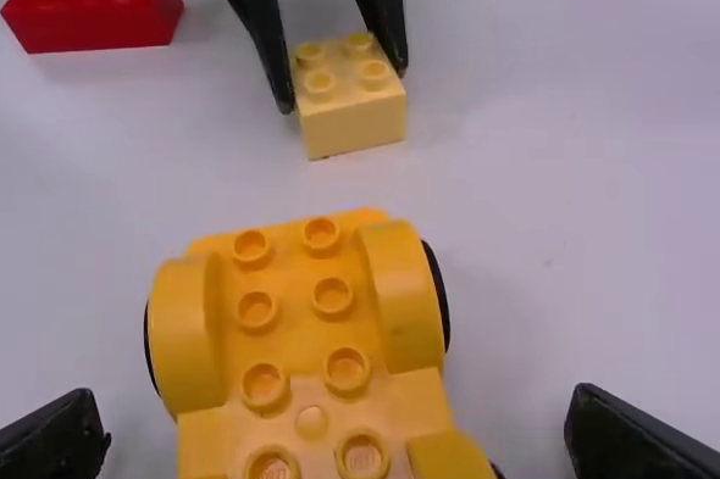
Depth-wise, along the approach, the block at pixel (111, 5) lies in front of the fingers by 0.135 m.
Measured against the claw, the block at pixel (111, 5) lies left.
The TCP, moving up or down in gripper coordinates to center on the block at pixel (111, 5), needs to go 0.074 m up.
